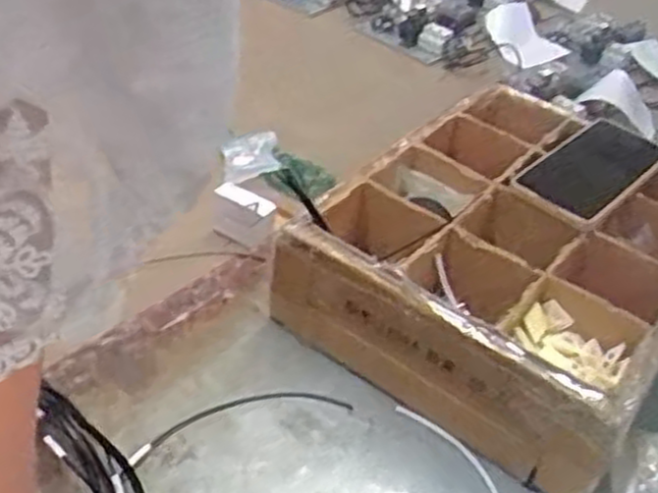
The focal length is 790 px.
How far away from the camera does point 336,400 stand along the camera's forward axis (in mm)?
600

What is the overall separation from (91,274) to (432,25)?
2.335m

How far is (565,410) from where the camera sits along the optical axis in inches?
19.79

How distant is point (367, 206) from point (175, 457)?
25.2cm

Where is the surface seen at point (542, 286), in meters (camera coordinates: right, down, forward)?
(0.158, 0.029, 0.576)

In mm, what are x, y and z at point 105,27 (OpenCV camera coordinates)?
(-62, -60, 220)

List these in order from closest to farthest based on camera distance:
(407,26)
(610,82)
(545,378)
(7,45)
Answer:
1. (7,45)
2. (545,378)
3. (610,82)
4. (407,26)

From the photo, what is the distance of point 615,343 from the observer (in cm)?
56.3

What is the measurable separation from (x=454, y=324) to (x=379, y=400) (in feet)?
0.340

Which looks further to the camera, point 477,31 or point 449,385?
point 477,31

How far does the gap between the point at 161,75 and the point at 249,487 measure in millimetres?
376

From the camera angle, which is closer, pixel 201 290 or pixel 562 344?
pixel 562 344

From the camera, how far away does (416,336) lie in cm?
55.8

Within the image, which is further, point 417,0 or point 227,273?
point 417,0

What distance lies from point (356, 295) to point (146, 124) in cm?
35.4

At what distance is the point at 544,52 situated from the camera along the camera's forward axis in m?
2.252

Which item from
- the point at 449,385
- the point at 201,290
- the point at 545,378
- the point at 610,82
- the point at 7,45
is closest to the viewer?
the point at 7,45

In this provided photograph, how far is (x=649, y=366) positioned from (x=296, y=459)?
252 millimetres

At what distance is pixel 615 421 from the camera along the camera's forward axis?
0.488 m

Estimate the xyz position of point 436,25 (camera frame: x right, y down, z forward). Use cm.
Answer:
(33.5, -68.9, 243.4)

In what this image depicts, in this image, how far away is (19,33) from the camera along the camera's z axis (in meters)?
0.217

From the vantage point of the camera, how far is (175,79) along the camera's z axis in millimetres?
228

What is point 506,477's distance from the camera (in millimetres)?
563
